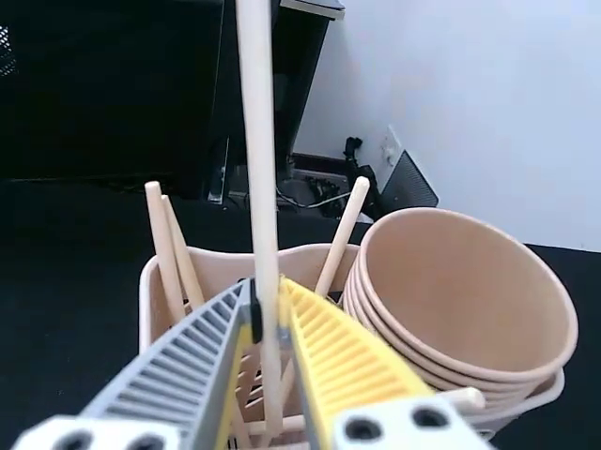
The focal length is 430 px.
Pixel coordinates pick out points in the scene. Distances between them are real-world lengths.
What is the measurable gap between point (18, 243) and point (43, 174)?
15.8 centimetres

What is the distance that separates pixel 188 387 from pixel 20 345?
0.247 m

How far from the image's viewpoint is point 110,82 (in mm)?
434

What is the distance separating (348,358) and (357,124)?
186.6 centimetres

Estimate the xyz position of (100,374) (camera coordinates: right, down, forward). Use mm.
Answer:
(-120, 98, 271)

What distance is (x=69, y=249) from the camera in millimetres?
338

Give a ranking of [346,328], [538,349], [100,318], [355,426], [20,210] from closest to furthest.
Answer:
[355,426] → [346,328] → [538,349] → [100,318] → [20,210]

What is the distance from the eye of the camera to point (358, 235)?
0.442 meters

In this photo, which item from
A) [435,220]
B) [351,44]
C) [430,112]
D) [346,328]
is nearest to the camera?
[346,328]

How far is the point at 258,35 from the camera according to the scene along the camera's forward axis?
9.3cm

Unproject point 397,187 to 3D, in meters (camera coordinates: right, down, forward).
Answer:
(0.399, -0.117, 1.588)

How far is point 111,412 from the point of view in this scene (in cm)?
7.7

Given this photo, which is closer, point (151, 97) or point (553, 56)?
point (151, 97)

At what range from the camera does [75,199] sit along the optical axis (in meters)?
0.383

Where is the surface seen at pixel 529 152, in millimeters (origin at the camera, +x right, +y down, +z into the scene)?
(573, -161, 1029)

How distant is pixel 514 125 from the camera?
107.7cm

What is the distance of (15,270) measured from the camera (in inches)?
12.29

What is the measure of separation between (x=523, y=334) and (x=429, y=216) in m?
0.059

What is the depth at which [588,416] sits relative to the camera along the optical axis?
335 millimetres

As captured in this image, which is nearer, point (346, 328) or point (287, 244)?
point (346, 328)

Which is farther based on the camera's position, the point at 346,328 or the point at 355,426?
the point at 346,328

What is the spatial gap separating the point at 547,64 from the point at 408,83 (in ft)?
1.969

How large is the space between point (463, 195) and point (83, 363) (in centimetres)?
116.8
